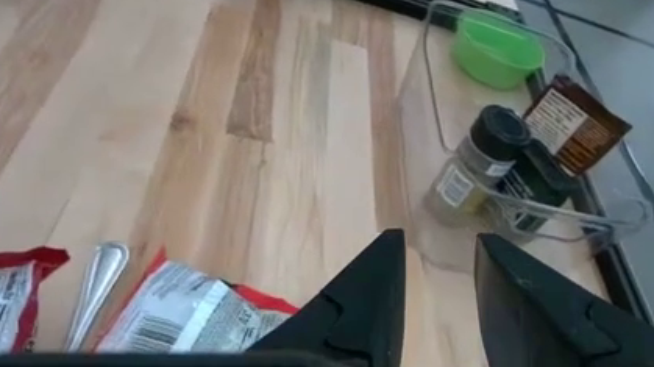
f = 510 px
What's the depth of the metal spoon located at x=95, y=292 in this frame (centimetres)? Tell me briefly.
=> The camera is 32.7 cm from the metal spoon located at x=95, y=292.
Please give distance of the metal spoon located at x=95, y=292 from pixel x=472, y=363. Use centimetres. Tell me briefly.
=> I get 25.4 cm.
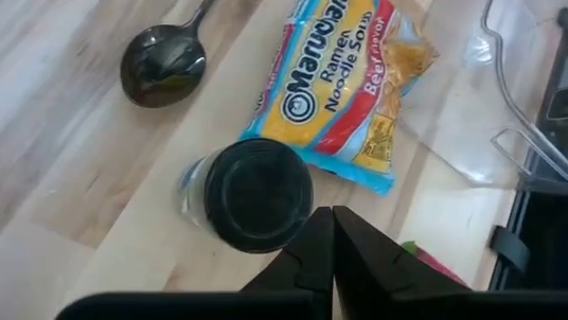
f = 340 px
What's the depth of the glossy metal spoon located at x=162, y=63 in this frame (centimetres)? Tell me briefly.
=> The camera is 19.4 cm from the glossy metal spoon located at x=162, y=63.
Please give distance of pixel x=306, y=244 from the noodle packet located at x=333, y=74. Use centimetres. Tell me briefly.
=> I get 15.8 cm.
